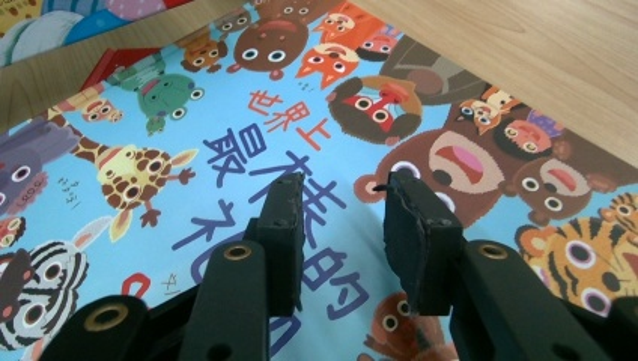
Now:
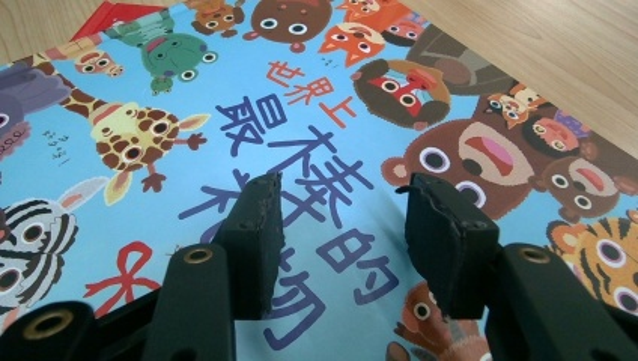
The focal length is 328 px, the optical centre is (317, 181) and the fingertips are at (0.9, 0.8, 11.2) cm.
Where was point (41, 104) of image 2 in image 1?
[55, 154]
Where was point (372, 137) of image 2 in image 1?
[345, 157]
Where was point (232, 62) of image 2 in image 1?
[217, 96]
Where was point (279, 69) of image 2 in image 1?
[259, 99]
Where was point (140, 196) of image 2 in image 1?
[139, 231]
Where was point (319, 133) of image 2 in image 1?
[296, 157]
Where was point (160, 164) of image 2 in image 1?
[155, 200]
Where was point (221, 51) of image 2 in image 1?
[207, 87]
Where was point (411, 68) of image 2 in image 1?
[384, 83]
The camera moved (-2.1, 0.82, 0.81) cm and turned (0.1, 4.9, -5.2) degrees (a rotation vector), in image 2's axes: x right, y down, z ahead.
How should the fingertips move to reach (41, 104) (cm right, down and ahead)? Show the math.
In image 1: (55, 154)
Lens distortion: small
Without the rotation = (55, 154) rotated by (-0.1, -4.9, 5.2) degrees = (10, 126)
Parallax in x = 10 - 41 = -31 px
Pixels from centre = 10 - 317 = -307 px
Depth = (focal length * move right - pixels from centre * move ahead) / parallax = (328 * (-2.1) - (-307) * 0.81) / (-31) = (-688.8 - (-248.67)) / (-31) = -440.13 / (-31) = 14.2 cm
Right of the camera ≈ -12.1 cm
Down from the camera ≈ -3.4 cm
From the fingertips = (right, down, depth) - fingertips = (-12.1, -3.4, 14.2) - (0.9, 0.8, 11.2) = (-13.0, -4.2, 3.0) cm
If I closed now, would that point be between the fingertips? no
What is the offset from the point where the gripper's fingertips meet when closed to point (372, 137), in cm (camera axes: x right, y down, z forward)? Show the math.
In image 1: (345, 157)
Lens distortion: small
Without the rotation = (345, 157) rotated by (-0.1, -4.9, 5.2) degrees = (319, 159)
Parallax in x = 319 - 372 = -53 px
Pixels from centre = 319 - 317 = 2 px
Depth = (focal length * move right - pixels from centre * move ahead) / parallax = (328 * (-2.1) - 2 * 0.81) / (-53) = (-688.8 - 1.62) / (-53) = -690.42 / (-53) = 13.0 cm
Right of the camera = (x - centre x) * depth / focal length = (372 - 317) * 13.0 / 328 = 2.2 cm
Down from the camera = (y - centre y) * depth / focal length = (137 - 181) * 13.0 / 328 = -1.7 cm
From the fingertips = (right, down, depth) - fingertips = (2.2, -1.7, 13.0) - (0.9, 0.8, 11.2) = (1.3, -2.5, 1.8) cm
If I closed now, would that point be between the fingertips? no
